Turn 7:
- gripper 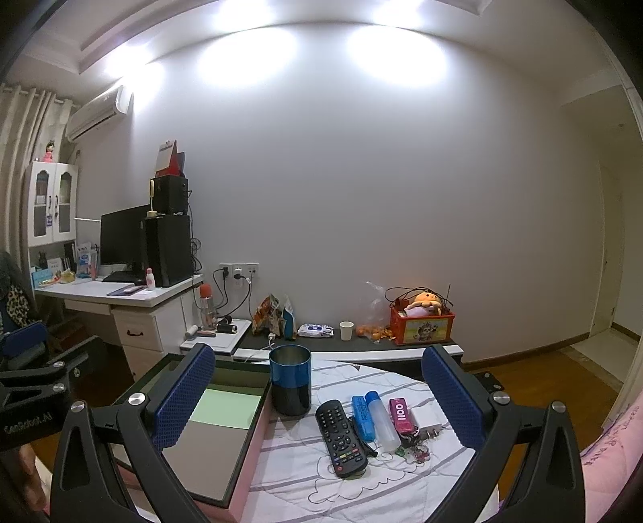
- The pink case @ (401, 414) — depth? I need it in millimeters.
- 339 millimetres
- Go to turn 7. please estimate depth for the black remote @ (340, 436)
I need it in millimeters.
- 303 millimetres
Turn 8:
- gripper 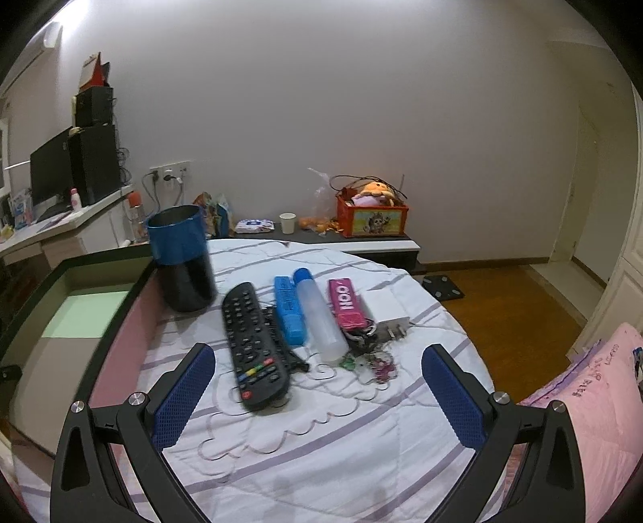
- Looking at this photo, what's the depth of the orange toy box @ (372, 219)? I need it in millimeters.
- 1167 millimetres
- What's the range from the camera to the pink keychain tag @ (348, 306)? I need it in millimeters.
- 254 millimetres
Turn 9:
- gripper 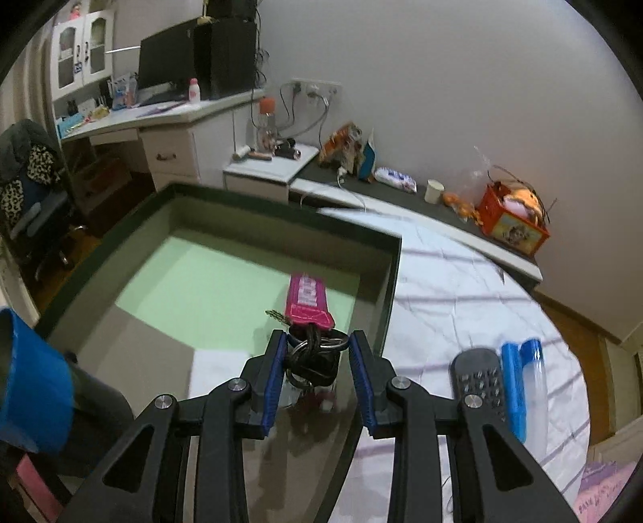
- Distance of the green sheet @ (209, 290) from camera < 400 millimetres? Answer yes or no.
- yes
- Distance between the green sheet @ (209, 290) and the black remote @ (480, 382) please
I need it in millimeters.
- 241 millimetres
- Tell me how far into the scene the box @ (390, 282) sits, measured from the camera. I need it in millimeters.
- 165 millimetres
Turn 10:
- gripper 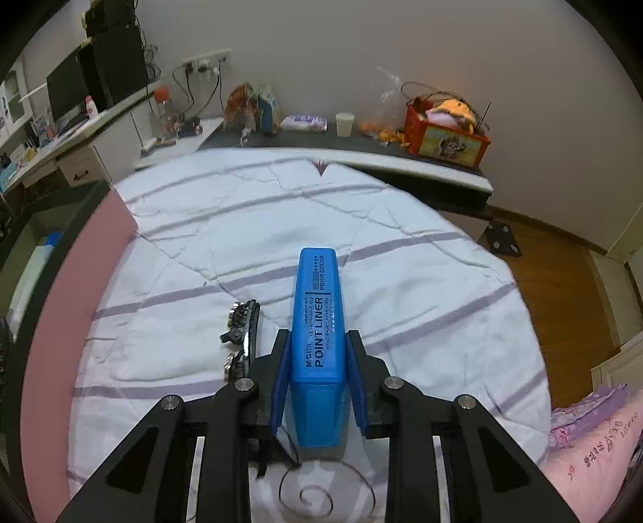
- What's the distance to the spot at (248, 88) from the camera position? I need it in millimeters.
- 782 millimetres
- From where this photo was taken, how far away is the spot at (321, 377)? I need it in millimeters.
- 98 millimetres
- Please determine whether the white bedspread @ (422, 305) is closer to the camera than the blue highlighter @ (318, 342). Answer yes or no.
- no
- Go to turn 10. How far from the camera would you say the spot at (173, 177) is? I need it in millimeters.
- 217 millimetres
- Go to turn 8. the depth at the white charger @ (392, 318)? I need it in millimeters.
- 238 millimetres
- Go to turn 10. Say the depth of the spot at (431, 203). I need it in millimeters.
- 876 millimetres
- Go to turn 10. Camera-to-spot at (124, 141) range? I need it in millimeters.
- 674 millimetres
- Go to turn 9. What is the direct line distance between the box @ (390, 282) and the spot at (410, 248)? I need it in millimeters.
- 122 millimetres
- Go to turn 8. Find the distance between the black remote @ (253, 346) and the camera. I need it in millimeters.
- 205 millimetres
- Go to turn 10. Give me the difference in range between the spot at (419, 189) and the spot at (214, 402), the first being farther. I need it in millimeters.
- 772 millimetres
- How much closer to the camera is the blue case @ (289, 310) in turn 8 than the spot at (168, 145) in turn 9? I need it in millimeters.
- 463 millimetres
